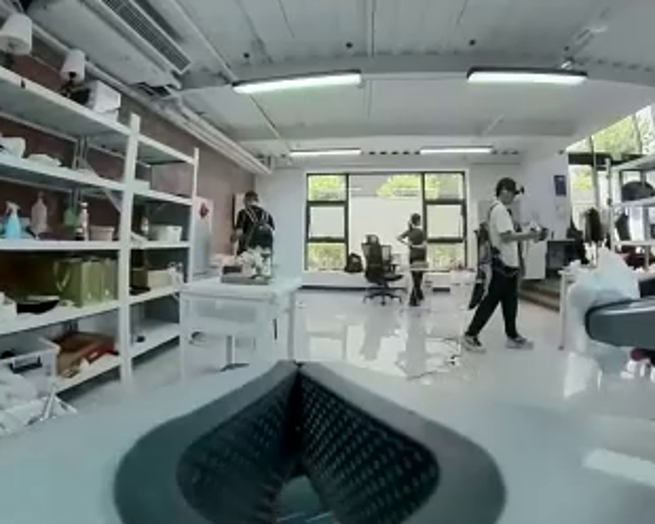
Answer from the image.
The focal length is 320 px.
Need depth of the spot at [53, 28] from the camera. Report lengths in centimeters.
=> Roughly 137.0 cm.
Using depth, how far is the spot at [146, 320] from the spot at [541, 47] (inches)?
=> I get 184.2 in.
